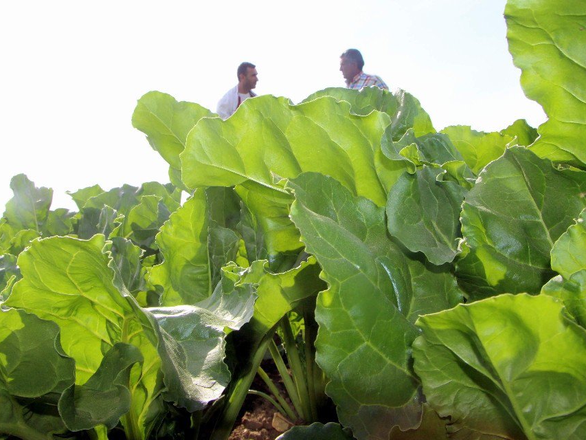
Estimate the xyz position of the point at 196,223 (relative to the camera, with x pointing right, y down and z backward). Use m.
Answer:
(-0.21, 0.01, -1.02)

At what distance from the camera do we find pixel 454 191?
813 mm

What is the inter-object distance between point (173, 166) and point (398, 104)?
543 millimetres

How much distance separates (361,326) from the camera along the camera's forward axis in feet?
2.20

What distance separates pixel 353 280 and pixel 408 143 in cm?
35

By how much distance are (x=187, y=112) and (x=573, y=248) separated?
784mm

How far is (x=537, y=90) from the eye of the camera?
2.56 ft

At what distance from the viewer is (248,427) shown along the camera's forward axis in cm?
126

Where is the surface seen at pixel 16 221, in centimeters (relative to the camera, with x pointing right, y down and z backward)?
(-130, 1, -222)

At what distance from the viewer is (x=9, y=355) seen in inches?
28.2

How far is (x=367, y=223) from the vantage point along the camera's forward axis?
81 cm

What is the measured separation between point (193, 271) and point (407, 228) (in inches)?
20.1

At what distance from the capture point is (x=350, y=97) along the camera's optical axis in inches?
41.1

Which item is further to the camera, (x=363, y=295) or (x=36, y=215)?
(x=36, y=215)

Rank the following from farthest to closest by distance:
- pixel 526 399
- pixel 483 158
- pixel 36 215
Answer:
pixel 36 215, pixel 483 158, pixel 526 399

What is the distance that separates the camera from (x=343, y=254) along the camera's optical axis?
0.67 m

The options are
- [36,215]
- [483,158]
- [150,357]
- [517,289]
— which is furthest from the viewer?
[36,215]

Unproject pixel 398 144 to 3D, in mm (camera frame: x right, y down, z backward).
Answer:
(189, -137, -865)

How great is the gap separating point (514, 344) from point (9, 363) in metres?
0.71

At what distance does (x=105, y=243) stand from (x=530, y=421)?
66cm

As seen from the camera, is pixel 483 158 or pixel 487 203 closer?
pixel 487 203

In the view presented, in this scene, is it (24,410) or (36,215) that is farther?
(36,215)

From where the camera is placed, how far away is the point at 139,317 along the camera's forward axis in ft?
2.39
